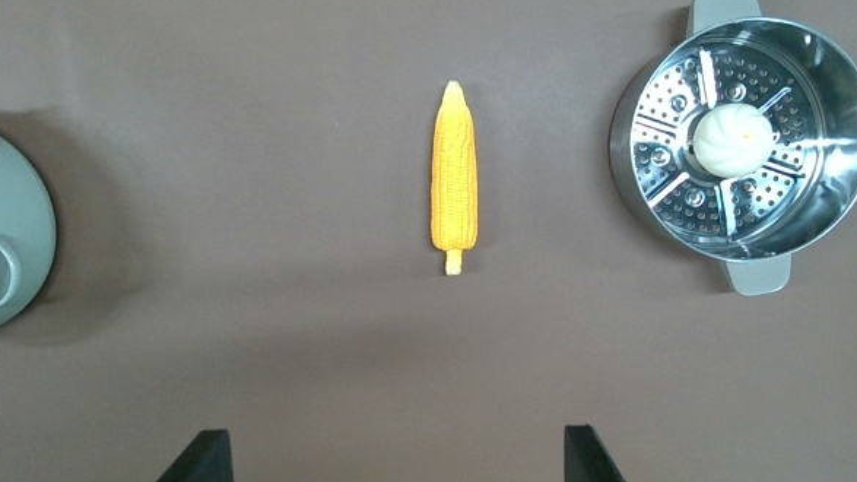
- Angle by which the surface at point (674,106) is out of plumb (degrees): 88
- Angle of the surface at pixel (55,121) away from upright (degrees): 90
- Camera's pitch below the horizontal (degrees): 82
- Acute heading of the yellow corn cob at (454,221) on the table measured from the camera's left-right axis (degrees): 90
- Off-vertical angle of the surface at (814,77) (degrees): 18
